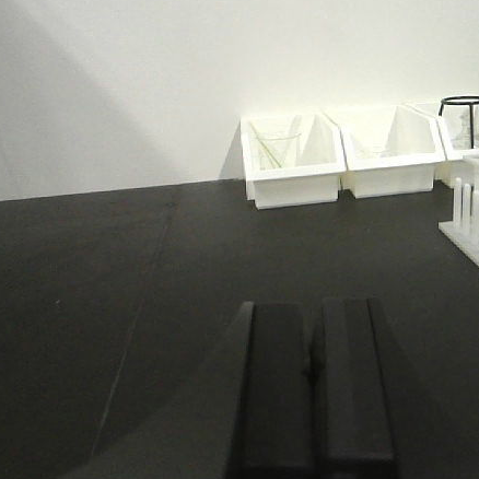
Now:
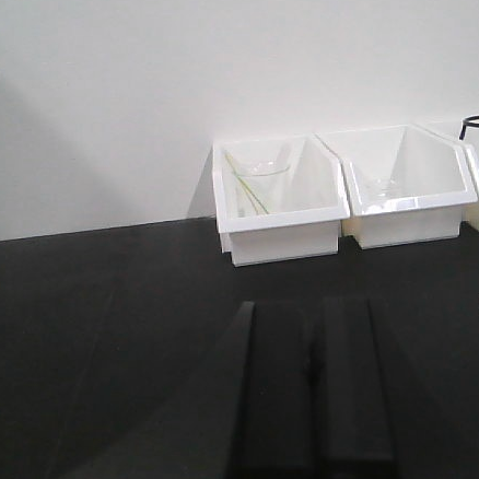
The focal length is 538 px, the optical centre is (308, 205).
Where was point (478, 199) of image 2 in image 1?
[445, 159]
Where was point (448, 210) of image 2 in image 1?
[423, 168]
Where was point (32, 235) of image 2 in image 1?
[98, 190]
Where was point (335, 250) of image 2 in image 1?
[335, 199]
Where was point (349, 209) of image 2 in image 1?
[345, 165]
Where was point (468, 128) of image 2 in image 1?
[445, 106]
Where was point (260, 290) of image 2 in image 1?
[277, 222]
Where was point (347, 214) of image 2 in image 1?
[343, 169]
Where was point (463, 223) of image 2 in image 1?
[437, 181]
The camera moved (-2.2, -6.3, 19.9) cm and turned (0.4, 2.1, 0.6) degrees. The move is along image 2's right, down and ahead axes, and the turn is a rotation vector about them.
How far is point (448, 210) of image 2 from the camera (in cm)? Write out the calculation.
Same point in image 1: (423, 168)
Lens distortion: small
Without the rotation = (423, 168) rotated by (-0.4, -2.1, -0.6) degrees = (402, 171)
Parallax in x = 402 − 448 = -46 px
Pixels from centre = 402 − 308 = 94 px
Depth = (focal length × move right − pixels from centre × move ahead) / parallax = (538 × (-2.2) − 94 × 19.9) / (-46) = (-1183.6 − 1870.6) / (-46) = -3054.2 / (-46) = 66.4 cm
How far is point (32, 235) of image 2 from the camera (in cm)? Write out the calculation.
Same point in image 1: (98, 190)
Lens distortion: small
Without the rotation = (98, 190) rotated by (-0.4, -2.1, -0.6) degrees = (75, 196)
Parallax in x = 75 − 32 = 43 px
Pixels from centre = 75 − 308 = -233 px
Depth = (focal length × move right − pixels from centre × move ahead) / parallax = (538 × (-2.2) − (-233) × 19.9) / 43 = (-1183.6 − (-4636.7)) / 43 = 3453.1 / 43 = 80.3 cm
